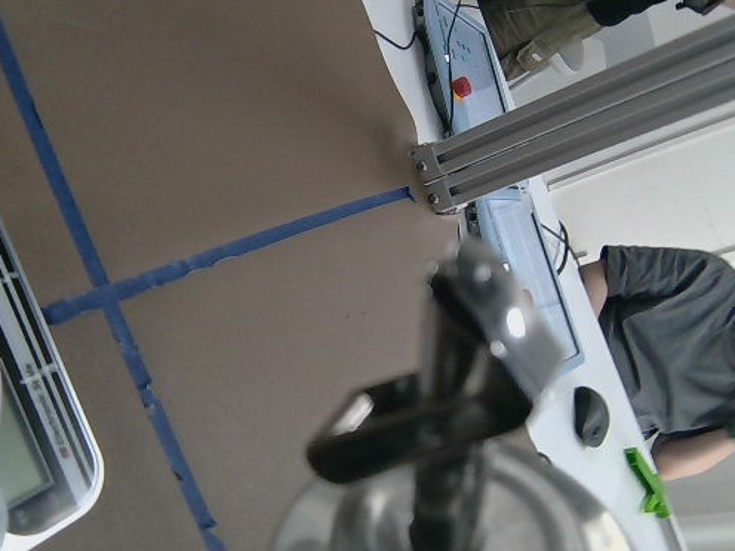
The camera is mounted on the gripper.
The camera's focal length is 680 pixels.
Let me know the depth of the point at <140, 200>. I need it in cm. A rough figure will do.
~38 cm.

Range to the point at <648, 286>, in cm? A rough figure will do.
~158 cm.

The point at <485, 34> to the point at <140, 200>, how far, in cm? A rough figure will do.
~94 cm.

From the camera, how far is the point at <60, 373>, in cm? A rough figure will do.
~29 cm.

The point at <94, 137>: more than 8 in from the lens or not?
Yes.

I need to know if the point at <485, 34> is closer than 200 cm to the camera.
Yes.

